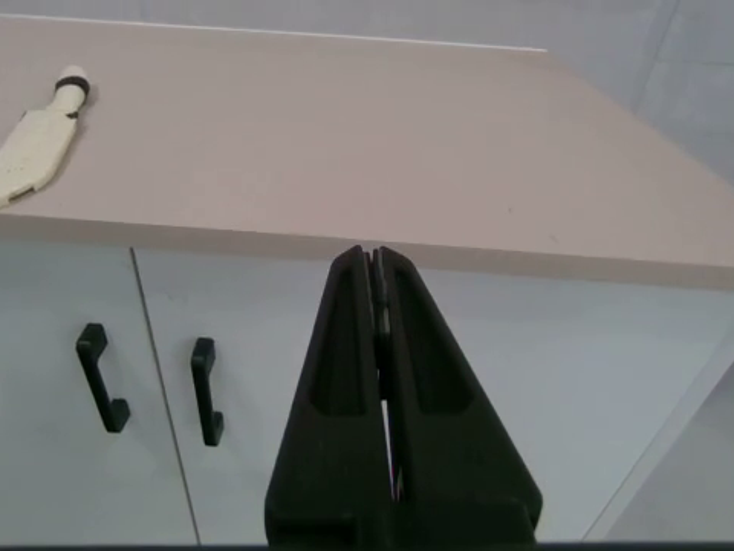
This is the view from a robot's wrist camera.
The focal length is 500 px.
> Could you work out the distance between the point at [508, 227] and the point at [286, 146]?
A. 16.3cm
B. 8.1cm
A
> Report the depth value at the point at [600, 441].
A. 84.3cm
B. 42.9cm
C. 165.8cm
B
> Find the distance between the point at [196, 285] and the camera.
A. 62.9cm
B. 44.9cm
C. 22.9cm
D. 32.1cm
D
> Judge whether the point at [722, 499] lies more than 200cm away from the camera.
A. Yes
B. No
B
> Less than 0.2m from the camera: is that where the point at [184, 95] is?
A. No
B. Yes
A
